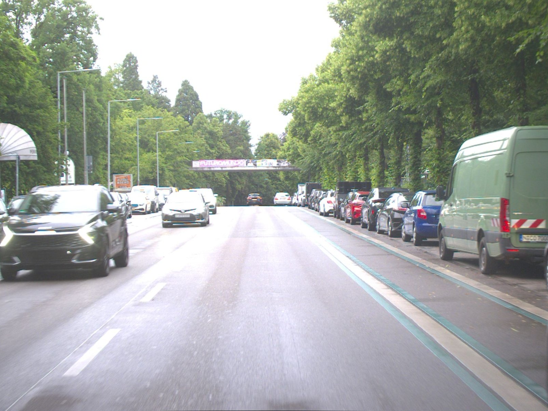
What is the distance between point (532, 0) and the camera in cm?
2526

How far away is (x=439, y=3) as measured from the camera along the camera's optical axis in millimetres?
33369

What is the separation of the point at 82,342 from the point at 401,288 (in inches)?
296

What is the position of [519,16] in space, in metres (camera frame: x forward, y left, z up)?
(30.98, -6.45, 4.95)

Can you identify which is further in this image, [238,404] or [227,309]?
[227,309]

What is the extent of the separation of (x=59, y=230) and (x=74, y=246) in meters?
0.48

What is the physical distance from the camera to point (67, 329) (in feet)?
42.7

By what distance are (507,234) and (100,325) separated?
29.7ft

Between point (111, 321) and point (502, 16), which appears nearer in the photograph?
point (111, 321)

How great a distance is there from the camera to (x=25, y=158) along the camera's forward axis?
2014 inches

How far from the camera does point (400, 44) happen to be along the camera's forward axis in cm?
4195

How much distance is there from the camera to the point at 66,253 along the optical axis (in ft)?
65.8

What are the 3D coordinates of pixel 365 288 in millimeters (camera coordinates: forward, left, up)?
(18239, -1423, -1279)

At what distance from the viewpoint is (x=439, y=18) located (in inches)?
1318

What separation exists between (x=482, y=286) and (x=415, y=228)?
1526 cm

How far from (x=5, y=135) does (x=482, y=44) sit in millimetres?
24855

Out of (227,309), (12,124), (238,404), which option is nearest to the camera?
(238,404)

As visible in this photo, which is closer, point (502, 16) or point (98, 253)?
point (98, 253)

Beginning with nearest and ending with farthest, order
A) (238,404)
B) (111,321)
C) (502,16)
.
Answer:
(238,404) < (111,321) < (502,16)

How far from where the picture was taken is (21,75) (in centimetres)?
5576

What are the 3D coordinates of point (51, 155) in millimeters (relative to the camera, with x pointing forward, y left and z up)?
(61291, 11676, 2612)

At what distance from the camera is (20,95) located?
60.8m

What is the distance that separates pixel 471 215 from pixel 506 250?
3.09 m
